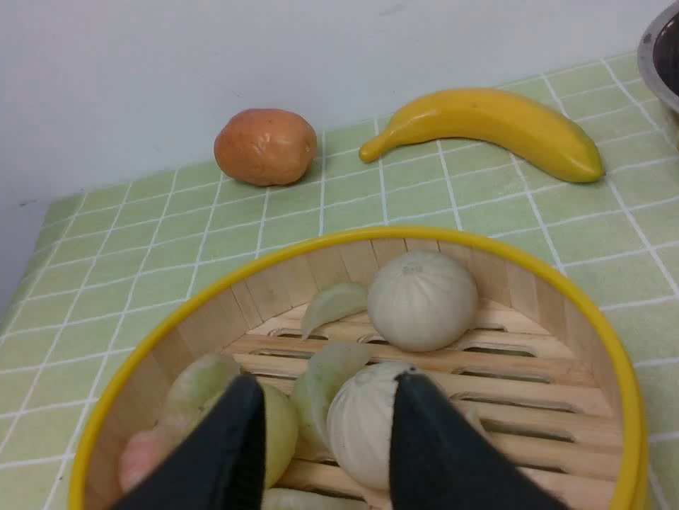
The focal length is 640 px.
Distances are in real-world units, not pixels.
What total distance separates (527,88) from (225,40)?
0.249 metres

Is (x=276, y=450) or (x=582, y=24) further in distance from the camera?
(x=582, y=24)

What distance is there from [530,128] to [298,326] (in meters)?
0.202

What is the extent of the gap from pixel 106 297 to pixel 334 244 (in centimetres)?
18.7

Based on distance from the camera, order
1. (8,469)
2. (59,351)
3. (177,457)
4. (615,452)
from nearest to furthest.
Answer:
(177,457) < (615,452) < (8,469) < (59,351)

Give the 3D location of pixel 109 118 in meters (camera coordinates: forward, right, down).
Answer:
(0.542, -0.197, -0.116)

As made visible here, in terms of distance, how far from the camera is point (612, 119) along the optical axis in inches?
18.28

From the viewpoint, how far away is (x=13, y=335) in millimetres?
429

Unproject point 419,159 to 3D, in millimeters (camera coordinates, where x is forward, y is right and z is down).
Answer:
(485, 60, -72)

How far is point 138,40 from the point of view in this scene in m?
0.504

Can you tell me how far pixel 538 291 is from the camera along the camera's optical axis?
305 mm

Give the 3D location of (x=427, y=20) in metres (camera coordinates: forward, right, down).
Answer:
(0.518, 0.070, -0.187)

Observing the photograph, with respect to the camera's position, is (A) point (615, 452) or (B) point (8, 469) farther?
(B) point (8, 469)

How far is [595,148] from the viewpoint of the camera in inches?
16.04

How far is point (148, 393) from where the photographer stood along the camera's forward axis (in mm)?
316

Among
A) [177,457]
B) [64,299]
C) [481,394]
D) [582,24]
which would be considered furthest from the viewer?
[582,24]

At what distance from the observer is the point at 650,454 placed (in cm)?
25.9

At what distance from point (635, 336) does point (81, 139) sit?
45.8 cm

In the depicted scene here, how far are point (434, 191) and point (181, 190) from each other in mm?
221

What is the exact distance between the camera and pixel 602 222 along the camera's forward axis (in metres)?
0.377

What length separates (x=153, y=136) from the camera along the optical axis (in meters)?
0.556

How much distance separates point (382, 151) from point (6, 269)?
0.402m

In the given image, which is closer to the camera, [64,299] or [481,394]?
[481,394]
